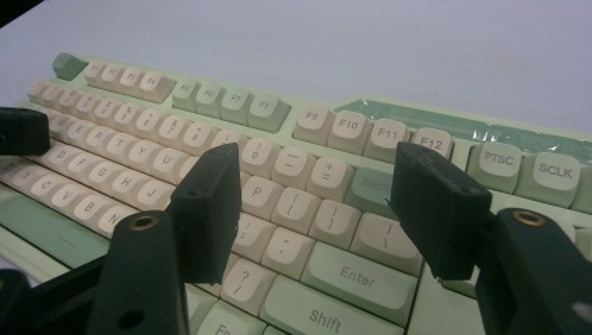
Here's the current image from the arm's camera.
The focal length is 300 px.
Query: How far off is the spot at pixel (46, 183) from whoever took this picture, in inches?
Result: 6.6 inches.
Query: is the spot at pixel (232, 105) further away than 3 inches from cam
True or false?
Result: True.
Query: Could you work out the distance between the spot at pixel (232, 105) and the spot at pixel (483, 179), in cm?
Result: 12.7 centimetres.
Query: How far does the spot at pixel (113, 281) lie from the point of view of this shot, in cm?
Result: 5.3 centimetres.
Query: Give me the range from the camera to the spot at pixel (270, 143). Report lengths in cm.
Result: 15.0 centimetres.
